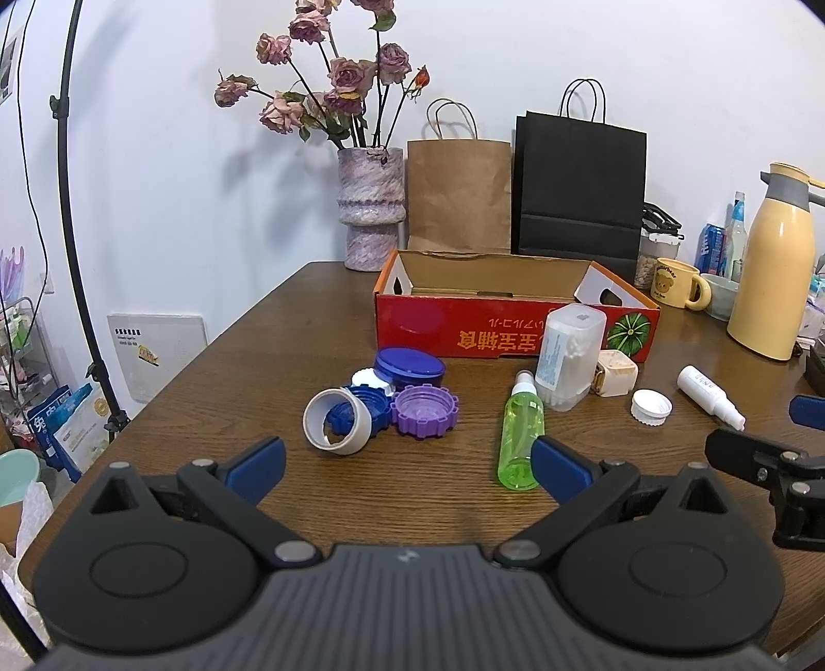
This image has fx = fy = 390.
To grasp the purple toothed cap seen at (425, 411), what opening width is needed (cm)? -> My estimate is 5.1 cm.
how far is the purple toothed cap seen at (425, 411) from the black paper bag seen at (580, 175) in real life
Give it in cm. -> I'd say 57.0 cm.
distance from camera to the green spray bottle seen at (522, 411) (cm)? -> Looks like 27.9 cm.
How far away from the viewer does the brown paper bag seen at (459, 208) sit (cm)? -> 70.6 cm, roughly.
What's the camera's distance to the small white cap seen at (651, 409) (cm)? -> 29.5 cm from the camera.
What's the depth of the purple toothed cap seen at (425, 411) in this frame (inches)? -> Depth: 11.8 in.
